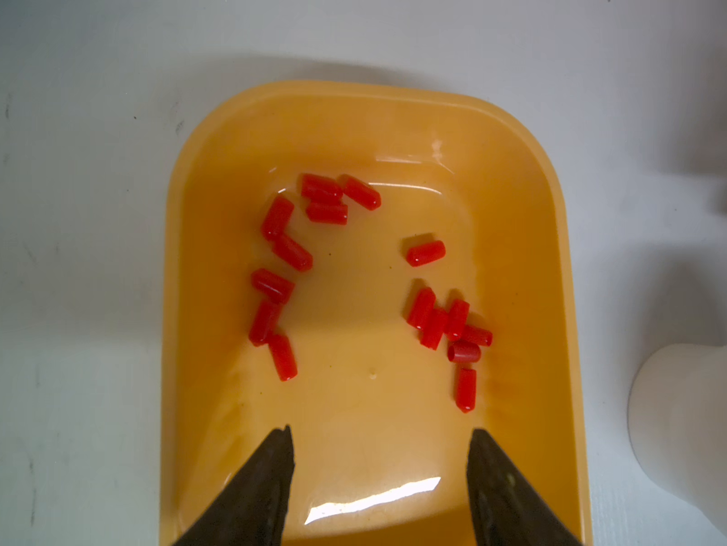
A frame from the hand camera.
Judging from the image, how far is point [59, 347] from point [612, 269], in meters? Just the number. 0.342
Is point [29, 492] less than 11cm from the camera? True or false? false
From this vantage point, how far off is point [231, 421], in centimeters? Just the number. 16.0
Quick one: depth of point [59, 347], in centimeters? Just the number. 16.4
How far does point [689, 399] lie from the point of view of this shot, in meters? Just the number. 0.172
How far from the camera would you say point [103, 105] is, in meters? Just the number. 0.176
